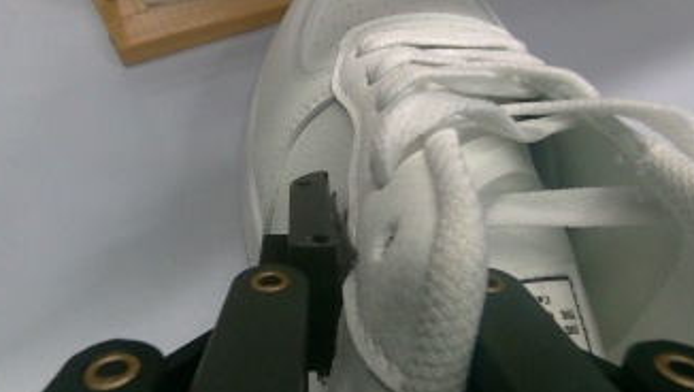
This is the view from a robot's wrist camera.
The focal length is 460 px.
Can you tell if the spot at pixel (x=45, y=265) is closer to the camera than the spot at pixel (x=599, y=216)? Reply YES or NO.

NO.

Is it the spot at pixel (x=320, y=1) or the spot at pixel (x=456, y=90) that's farther from the camera?

The spot at pixel (x=320, y=1).

Estimate the camera's range to the spot at pixel (x=30, y=58). (Unit: cm)

Roughly 20.1 centimeters.

i need the depth for the spot at pixel (x=37, y=3)
(Unit: cm)

Roughly 22.0 centimeters.

How far is the spot at pixel (x=37, y=3) located from the spot at pixel (x=599, y=216)? (Unit: cm)

Roughly 25.6 centimeters.

what depth is the spot at pixel (x=465, y=33) at
(Unit: cm)

Roughly 12.7 centimeters.

Compute the norm of the vector from the spot at pixel (x=456, y=90) to the spot at pixel (x=45, y=265). (Unit: cm)

Roughly 14.5 centimeters.

Estimate the real-world distance between the spot at pixel (x=465, y=33) and the spot at pixel (x=30, y=58). (Unit: cm)

Roughly 18.9 centimeters.

